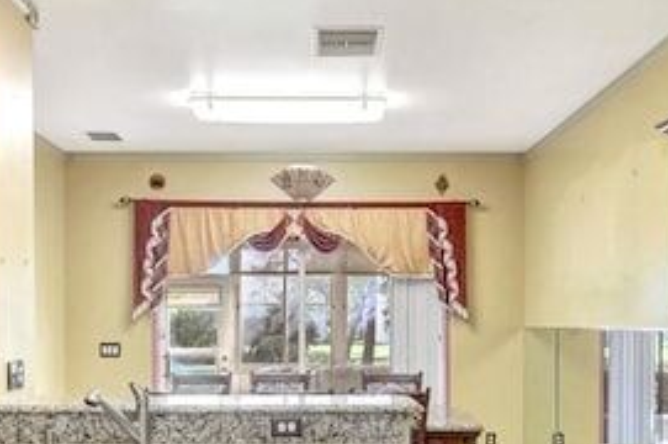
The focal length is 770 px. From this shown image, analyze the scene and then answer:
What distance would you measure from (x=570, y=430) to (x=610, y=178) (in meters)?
2.23

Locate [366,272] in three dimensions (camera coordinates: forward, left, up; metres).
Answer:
(6.42, -0.27, -0.44)

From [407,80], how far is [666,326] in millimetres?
1943

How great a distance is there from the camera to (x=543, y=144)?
6.02 meters

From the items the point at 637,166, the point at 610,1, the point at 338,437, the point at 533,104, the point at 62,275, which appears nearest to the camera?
the point at 338,437

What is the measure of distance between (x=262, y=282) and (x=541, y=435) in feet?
8.55

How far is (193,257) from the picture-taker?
246 inches

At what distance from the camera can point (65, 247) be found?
247 inches

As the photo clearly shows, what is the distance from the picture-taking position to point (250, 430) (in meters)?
2.94

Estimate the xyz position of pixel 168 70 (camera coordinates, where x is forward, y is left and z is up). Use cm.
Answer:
(435, 91, 81)

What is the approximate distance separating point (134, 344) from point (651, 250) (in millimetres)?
4071

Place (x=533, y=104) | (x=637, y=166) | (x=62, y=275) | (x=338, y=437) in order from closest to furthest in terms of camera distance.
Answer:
(x=338, y=437), (x=637, y=166), (x=533, y=104), (x=62, y=275)

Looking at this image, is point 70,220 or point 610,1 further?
point 70,220

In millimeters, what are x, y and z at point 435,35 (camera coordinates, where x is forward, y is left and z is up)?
(3854, -485, 878)

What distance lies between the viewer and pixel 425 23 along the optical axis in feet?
12.1

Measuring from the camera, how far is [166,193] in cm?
639

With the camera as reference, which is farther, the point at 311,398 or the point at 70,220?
the point at 70,220

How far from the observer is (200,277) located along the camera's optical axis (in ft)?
21.0

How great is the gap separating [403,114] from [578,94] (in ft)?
3.64

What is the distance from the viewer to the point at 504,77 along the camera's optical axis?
451cm

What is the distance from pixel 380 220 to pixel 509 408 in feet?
6.17

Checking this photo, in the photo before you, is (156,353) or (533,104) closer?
(533,104)

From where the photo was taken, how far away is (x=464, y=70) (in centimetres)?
437
